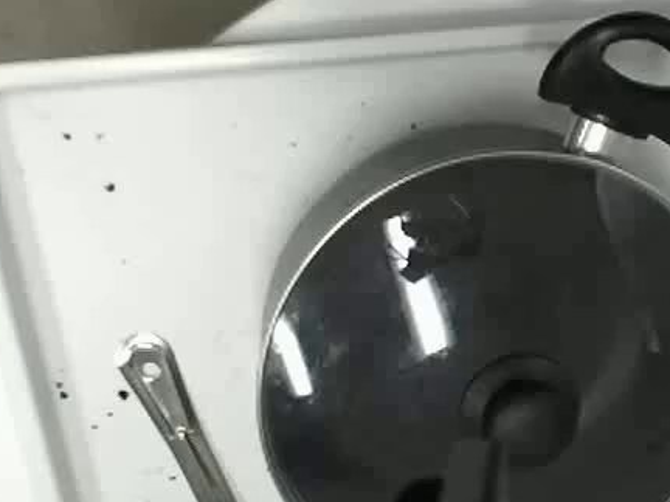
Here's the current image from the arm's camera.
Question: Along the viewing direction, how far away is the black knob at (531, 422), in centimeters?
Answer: Somewhere near 57.1 cm.

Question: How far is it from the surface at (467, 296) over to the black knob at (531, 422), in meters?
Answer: My estimate is 0.073 m.

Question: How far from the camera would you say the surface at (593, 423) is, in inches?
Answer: 23.4 in.

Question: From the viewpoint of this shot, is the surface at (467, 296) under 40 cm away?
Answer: no

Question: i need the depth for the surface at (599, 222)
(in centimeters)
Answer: 57.7 cm from the camera.

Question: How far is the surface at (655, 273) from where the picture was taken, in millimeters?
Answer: Close to 578 mm.

